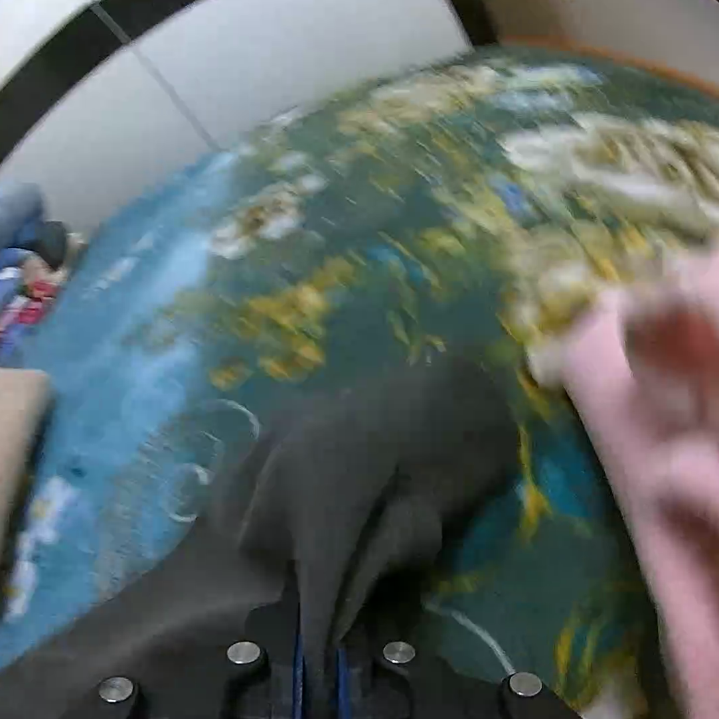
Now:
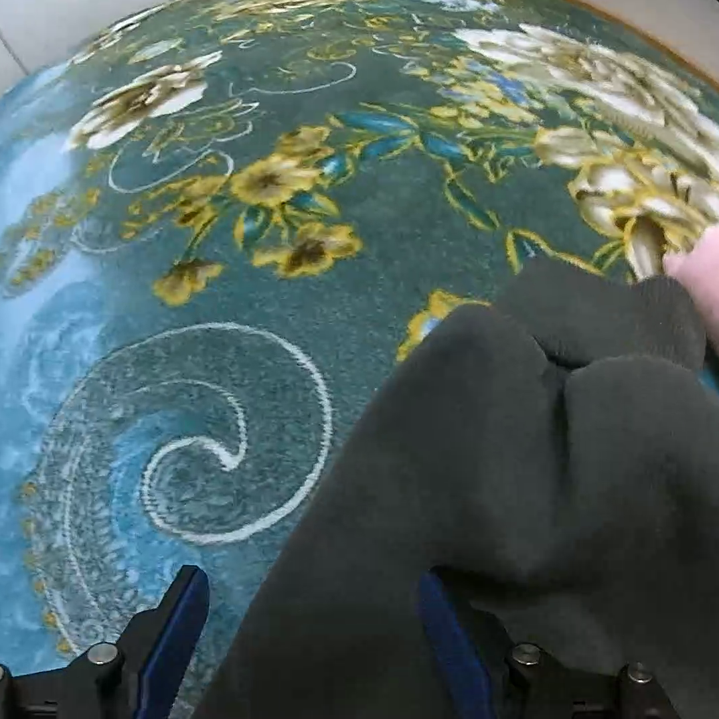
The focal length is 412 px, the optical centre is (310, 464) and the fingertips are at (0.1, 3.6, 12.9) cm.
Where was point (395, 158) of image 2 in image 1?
[373, 286]
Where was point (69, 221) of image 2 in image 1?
[190, 313]
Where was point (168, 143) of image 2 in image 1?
[258, 263]
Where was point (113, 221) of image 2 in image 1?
[211, 322]
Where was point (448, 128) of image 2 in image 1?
[427, 252]
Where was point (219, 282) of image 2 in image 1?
[241, 375]
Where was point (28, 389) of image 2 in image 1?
[138, 422]
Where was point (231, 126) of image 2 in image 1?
[296, 253]
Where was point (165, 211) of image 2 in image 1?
[236, 321]
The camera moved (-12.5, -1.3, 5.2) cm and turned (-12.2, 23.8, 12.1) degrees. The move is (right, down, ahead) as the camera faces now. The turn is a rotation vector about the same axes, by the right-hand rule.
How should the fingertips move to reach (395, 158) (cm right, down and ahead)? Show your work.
Same point in image 1: (373, 286)
Lens distortion: too large to triangulate
Depth by eye ≈ 15.3 cm
Right of the camera ≈ 4.1 cm
Down from the camera ≈ -14.5 cm
Offset = (right, down, depth) - fingertips = (4.1, -14.5, 15.3) - (0.1, 3.6, 12.9) = (4.0, -18.1, 2.4) cm
If I closed now, would that point be between the fingertips? no
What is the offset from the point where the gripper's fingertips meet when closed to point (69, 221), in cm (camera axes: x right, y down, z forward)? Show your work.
Same point in image 1: (190, 313)
Lens distortion: too large to triangulate
Depth by eye ≈ 19.2 cm
Right of the camera ≈ -15.1 cm
Down from the camera ≈ -15.2 cm
Offset = (right, down, depth) - fingertips = (-15.1, -15.2, 19.2) - (0.1, 3.6, 12.9) = (-15.2, -18.8, 6.3) cm
If I closed now, would that point be between the fingertips? no
